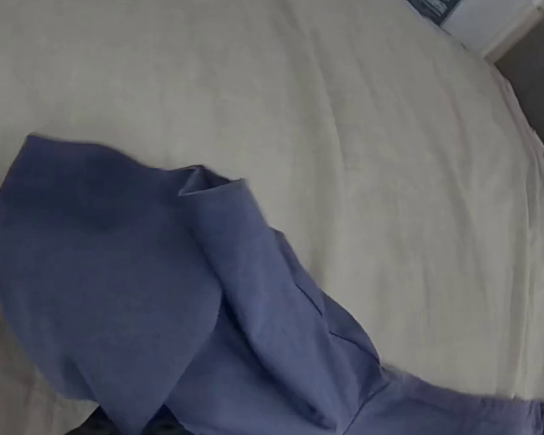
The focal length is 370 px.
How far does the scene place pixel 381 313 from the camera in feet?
0.80

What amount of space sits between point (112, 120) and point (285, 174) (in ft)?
0.38

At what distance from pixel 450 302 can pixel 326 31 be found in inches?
12.18

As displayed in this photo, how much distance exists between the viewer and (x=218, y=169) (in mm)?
215

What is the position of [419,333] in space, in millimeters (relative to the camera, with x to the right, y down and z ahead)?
(117, 82, 262)

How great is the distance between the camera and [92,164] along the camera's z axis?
15.1 centimetres

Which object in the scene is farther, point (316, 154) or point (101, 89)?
point (316, 154)

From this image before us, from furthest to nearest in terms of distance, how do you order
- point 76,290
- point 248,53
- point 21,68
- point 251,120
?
1. point 248,53
2. point 251,120
3. point 21,68
4. point 76,290

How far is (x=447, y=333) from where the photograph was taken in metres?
0.28

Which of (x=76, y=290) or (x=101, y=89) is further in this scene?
(x=101, y=89)

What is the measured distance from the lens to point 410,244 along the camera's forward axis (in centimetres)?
29.4

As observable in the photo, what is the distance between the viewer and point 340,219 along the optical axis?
25.6 cm

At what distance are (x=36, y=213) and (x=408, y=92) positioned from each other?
44.5 centimetres

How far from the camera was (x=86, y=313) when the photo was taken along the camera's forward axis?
10.8cm

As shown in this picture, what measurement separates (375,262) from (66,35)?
26.5 cm

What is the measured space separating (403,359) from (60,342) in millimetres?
226

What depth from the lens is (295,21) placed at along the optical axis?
371 mm

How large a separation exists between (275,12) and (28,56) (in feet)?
0.87

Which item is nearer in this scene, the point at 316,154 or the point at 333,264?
the point at 333,264

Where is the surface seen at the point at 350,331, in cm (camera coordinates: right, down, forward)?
(4.9, 6.5, 21.2)

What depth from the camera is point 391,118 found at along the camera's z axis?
37.2 cm

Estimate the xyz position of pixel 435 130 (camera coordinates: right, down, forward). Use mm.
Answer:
(208, -106, 431)

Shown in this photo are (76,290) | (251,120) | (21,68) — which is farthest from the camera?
(251,120)
